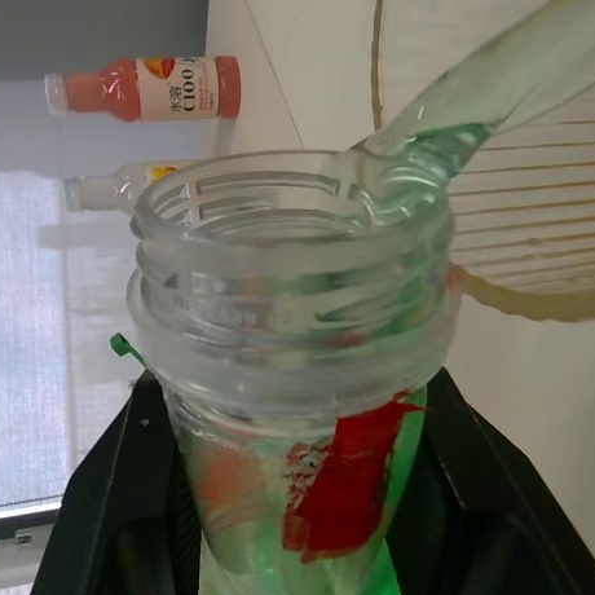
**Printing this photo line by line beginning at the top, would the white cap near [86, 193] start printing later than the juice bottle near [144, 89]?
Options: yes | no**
yes

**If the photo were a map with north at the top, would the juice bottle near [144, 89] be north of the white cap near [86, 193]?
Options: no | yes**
yes

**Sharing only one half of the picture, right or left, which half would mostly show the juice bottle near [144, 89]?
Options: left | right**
left

